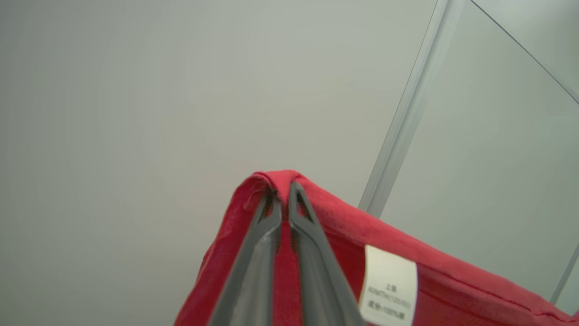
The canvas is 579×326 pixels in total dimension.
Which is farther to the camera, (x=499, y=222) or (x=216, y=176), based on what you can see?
(x=499, y=222)

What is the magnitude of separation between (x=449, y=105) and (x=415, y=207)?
224 mm

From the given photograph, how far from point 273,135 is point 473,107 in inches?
17.20

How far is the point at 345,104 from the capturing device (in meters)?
0.40

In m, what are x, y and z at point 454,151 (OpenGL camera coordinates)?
(0.362, 0.012, -0.475)

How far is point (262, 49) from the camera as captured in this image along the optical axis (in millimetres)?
350

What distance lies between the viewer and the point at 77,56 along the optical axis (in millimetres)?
292

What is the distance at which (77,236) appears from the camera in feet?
1.09

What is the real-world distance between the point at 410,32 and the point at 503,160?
39.0 centimetres

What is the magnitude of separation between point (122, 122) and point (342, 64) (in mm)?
359

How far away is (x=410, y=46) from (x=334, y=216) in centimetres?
43.3

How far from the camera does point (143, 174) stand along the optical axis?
1.119 feet

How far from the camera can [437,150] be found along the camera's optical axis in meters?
0.46

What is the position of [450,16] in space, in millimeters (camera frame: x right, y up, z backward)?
(317, 273, -419)

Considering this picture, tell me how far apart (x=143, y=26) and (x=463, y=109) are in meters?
0.60

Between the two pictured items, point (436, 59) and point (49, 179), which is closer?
point (49, 179)

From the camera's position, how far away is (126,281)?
355mm

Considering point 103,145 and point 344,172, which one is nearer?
point 103,145

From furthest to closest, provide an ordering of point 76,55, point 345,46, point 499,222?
point 499,222
point 345,46
point 76,55

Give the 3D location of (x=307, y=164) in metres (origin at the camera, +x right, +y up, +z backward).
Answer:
(0.036, -0.014, -0.406)

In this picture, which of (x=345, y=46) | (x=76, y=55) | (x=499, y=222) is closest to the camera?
(x=76, y=55)

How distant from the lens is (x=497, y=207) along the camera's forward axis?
1.760ft

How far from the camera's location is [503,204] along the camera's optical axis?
0.54m
